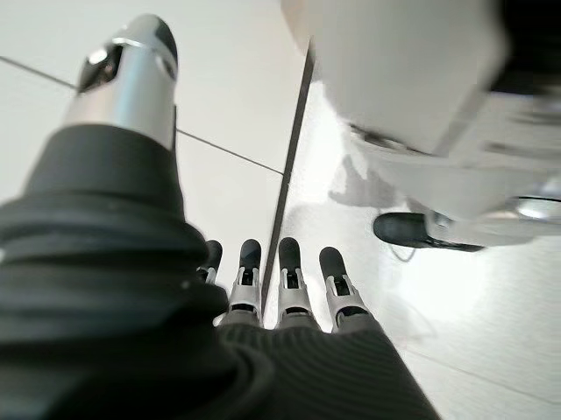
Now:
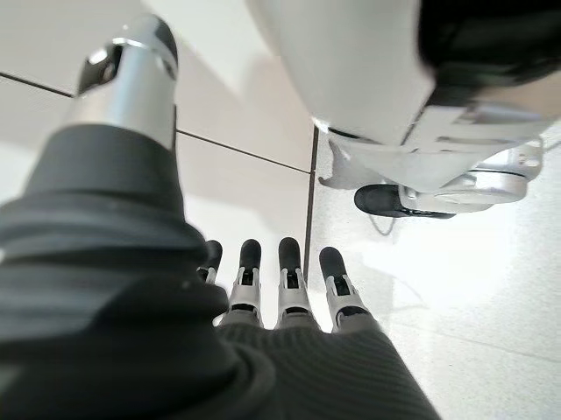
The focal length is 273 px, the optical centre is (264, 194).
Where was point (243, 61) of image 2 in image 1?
[219, 59]
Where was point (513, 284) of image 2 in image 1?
[475, 305]
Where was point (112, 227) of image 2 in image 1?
on the gripper
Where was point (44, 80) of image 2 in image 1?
out of view
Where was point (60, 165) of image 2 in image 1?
on the gripper
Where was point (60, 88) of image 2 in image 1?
[13, 58]
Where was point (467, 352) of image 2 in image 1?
[424, 369]
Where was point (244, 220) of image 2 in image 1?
[208, 209]
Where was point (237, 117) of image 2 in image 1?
[208, 110]
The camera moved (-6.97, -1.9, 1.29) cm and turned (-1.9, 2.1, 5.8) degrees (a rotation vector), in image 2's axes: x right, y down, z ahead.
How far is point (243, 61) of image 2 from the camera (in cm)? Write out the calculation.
In image 1: (219, 59)
Lens distortion: small
With the camera's turn undone = (219, 59) rotated by (1.9, -2.1, -5.8) degrees = (194, 52)
Shift in x = 194 - 243 = -49 px
Pixels from centre = 194 - 264 = -70 px
Depth = (focal length * move right - pixels from centre * move ahead) / shift = (273 * (-6.97) - (-70) * 1.29) / (-49) = (-1902.81 - (-90.3)) / (-49) = -1812.51 / (-49) = 37.0 cm
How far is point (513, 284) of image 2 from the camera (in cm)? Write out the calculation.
In image 1: (475, 305)
Lens distortion: too large to triangulate
Depth by eye ≈ 49.2 cm
